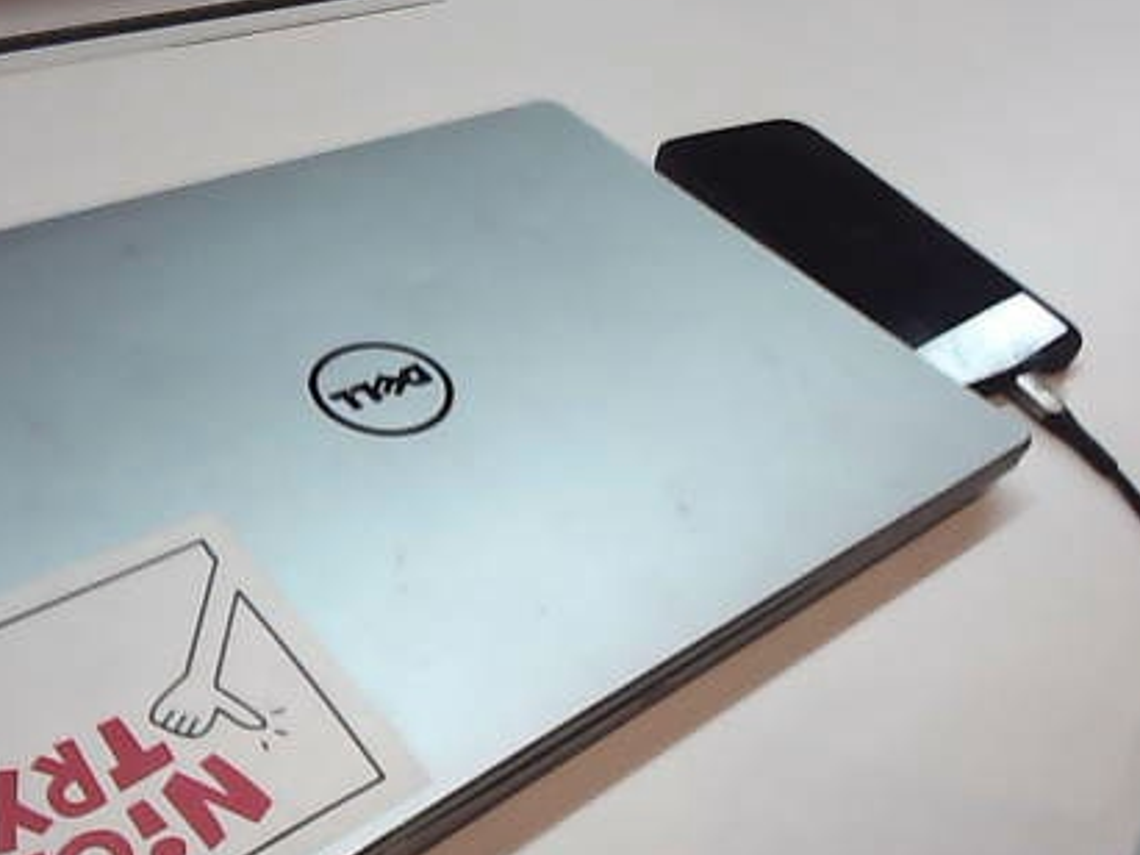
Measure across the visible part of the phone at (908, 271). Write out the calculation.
True size: about 16.3 cm
Edge pixels: (712, 133), (1050, 371)
Apparent size = sqrt((1050 - 712)^2 + (371 - 133)^2) = 413 px
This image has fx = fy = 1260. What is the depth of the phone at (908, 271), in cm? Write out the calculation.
Distance = focal length * true size / apparent size = 1260 * 16.3 / 413 = 49.7 cm
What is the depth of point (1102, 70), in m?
0.646
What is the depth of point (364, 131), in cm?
49.1
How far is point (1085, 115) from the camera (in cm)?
60.1
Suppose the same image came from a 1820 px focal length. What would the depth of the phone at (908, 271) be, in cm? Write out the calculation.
Distance = focal length * true size / apparent size = 1820 * 16.3 / 413 = 71.8 cm
